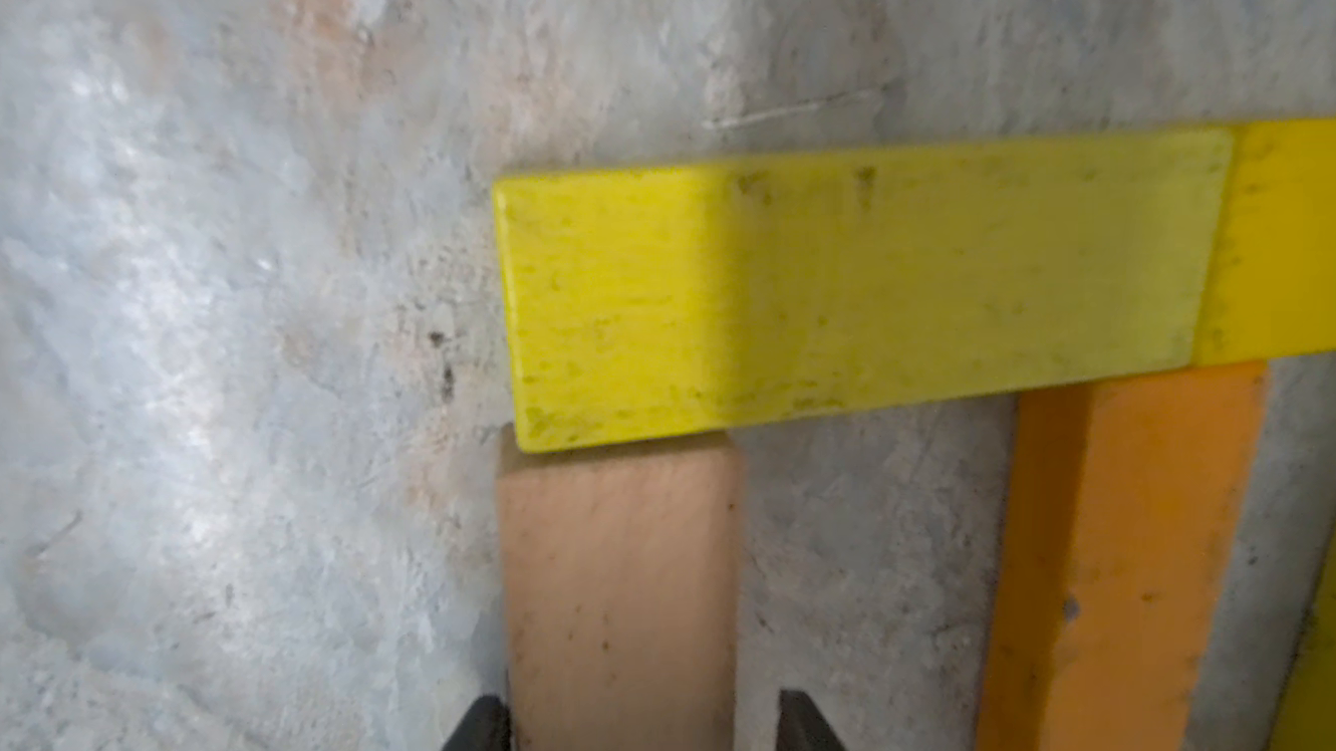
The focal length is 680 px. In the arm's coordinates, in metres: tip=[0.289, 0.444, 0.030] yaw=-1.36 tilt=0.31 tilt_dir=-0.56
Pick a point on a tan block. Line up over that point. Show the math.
Tan block: pixel (619, 586)
Going straight down, the gripper lands at: (635, 725)
Error right in the image ≈ -0.005 m
Error up in the image ≈ 0.027 m
Image right, in the arm's axes = (cos(yaw), sin(yaw)) = (cos(-1.36), sin(-1.36)) = (0.209, -0.978)
Image up, in the arm's axes = (-sin(yaw), cos(yaw)) = (0.978, 0.209)
Move = error right × image right + error up × image up = -0.005 × (0.209, -0.978) + 0.027 × (0.978, 0.209) = (0.025, 0.011) m
New position = tip + move = (0.289, 0.444) + (0.025, 0.011) = (0.314, 0.455) m
Length of the move = √(0.025² + 0.011²) = 0.027 m
Lined up before moving (within 0.02 m)? 0.027 ≥ 0.02, so no
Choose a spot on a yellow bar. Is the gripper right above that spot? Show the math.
Yellow bar: pixel (844, 284)
Going straight down, the gripper lands at: (635, 725)
Error right in the image ≈ 0.024 m
Error up in the image ≈ 0.058 m
Image right, in the arm's axes = (cos(yaw), sin(yaw)) = (cos(-1.36), sin(-1.36)) = (0.209, -0.978)
Image up, in the arm's axes = (-sin(yaw), cos(yaw)) = (0.978, 0.209)
Move = error right × image right + error up × image up = 0.024 × (0.209, -0.978) + 0.058 × (0.978, 0.209) = (0.062, -0.011) m
New position = tip + move = (0.289, 0.444) + (0.062, -0.011) = (0.351, 0.433) m
Length of the move = √(0.062² + (-0.011)²) = 0.063 m
Lined up (within 0.02 m)? 0.063 ≥ 0.02, so no
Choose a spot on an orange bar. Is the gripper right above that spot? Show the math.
Orange bar: pixel (1117, 619)
Going straight down, the gripper lands at: (635, 725)
Error right in the image ≈ 0.075 m
Error up in the image ≈ 0.008 m
Image right, in the arm's axes = (cos(yaw), sin(yaw)) = (cos(-1.36), sin(-1.36)) = (0.209, -0.978)
Image up, in the arm's axes = (-sin(yaw), cos(yaw)) = (0.978, 0.209)
Move = error right × image right + error up × image up = 0.075 × (0.209, -0.978) + 0.008 × (0.978, 0.209) = (0.023, -0.072) m
New position = tip + move = (0.289, 0.444) + (0.023, -0.072) = (0.312, 0.372) m
Length of the move = √(0.023² + (-0.072)²) = 0.076 m
Lined up (within 0.02 m)? 0.076 ≥ 0.02, so no
